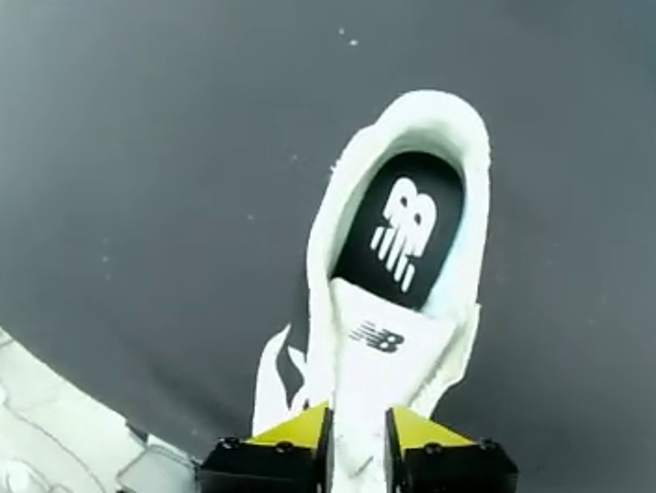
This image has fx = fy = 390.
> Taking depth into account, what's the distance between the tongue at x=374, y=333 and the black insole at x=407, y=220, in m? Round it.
approx. 0.08 meters
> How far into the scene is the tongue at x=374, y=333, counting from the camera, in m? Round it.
approx. 0.16 meters
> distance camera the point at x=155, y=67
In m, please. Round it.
approx. 0.29 meters
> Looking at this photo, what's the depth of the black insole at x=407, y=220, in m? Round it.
approx. 0.22 meters
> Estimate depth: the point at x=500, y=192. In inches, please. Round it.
approx. 10 inches
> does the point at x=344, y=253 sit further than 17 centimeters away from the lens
yes
